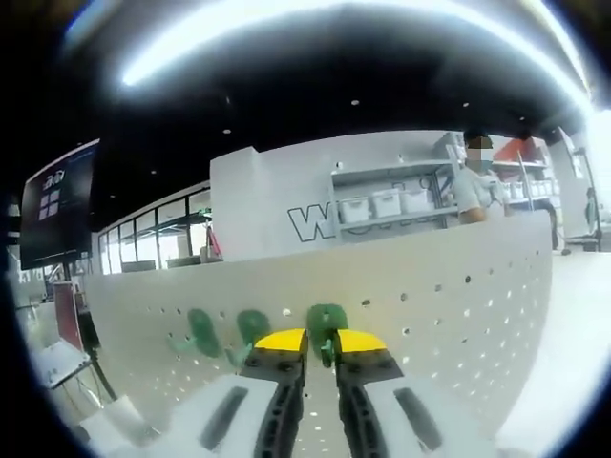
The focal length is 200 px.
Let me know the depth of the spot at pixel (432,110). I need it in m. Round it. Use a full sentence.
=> Relative to the camera, the spot at pixel (432,110) sits at a depth of 2.1 m.
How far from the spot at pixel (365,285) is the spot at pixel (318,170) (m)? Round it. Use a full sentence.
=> The spot at pixel (318,170) and the spot at pixel (365,285) are 2.7 m apart.
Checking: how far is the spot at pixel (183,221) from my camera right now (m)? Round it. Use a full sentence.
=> Looking through the camera, the spot at pixel (183,221) is about 3.5 m away.
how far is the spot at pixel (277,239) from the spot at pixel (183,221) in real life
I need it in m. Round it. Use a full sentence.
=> The straight-line distance between the spot at pixel (183,221) and the spot at pixel (277,239) is 2.4 m.
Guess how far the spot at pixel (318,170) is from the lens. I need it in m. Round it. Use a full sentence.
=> The picture puts the spot at pixel (318,170) at a depth of 2.7 m.
